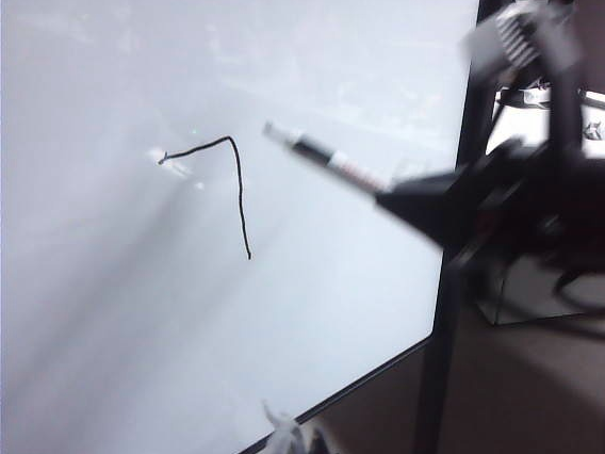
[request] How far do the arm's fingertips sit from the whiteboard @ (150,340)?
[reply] roughly 13.9 inches
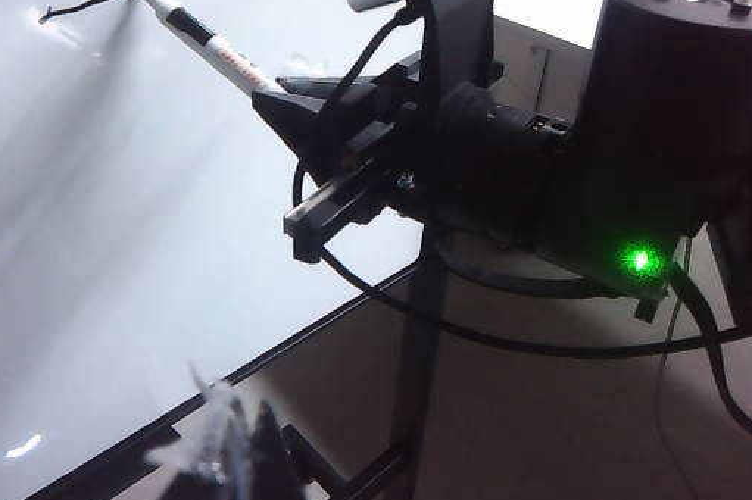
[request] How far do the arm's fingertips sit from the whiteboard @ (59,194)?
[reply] roughly 13.2 inches
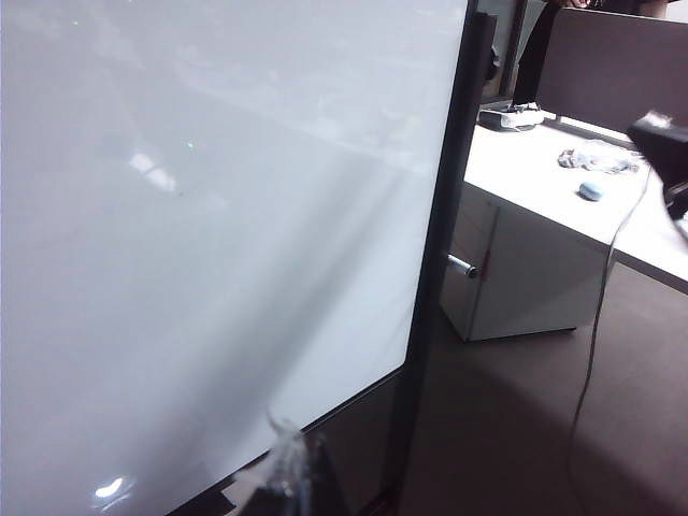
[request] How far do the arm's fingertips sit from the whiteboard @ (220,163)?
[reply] roughly 12.7 inches
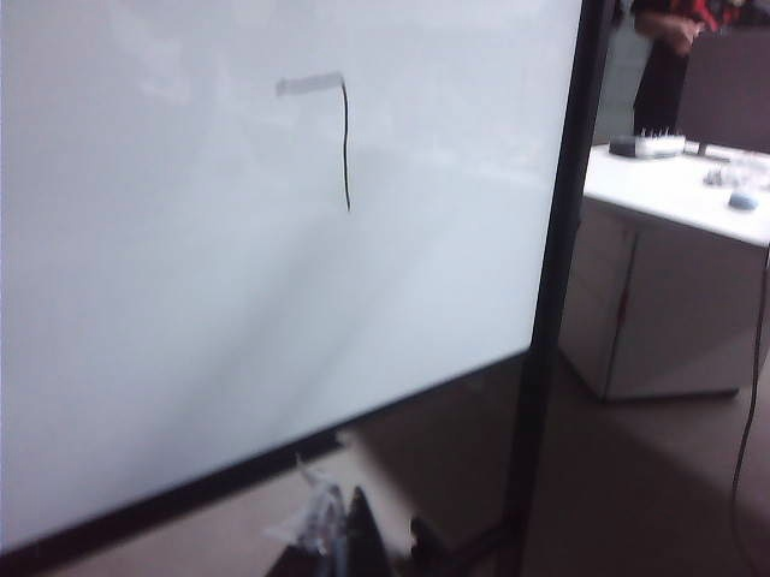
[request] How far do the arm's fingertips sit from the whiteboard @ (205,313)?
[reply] roughly 15.4 inches
